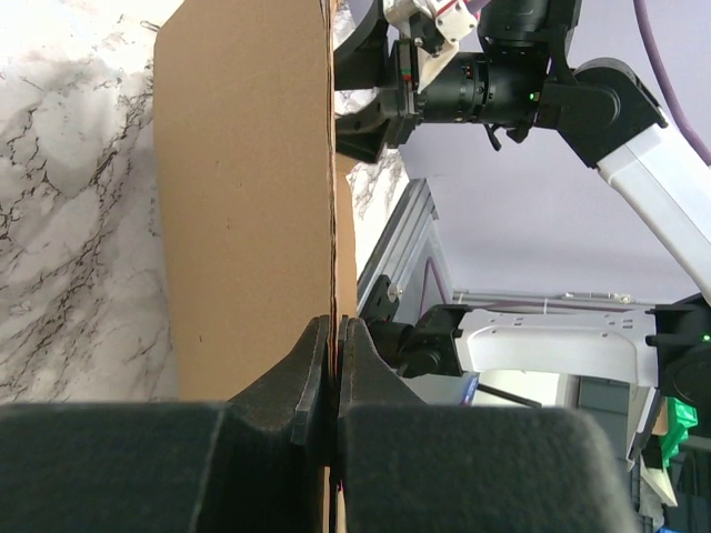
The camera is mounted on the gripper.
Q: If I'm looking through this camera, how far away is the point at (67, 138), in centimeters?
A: 27.6 centimeters
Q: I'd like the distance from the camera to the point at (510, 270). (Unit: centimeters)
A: 83.6 centimeters
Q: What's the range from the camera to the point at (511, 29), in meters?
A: 0.321 meters
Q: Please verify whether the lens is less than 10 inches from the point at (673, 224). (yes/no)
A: no
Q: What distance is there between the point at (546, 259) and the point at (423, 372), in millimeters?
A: 394 millimeters
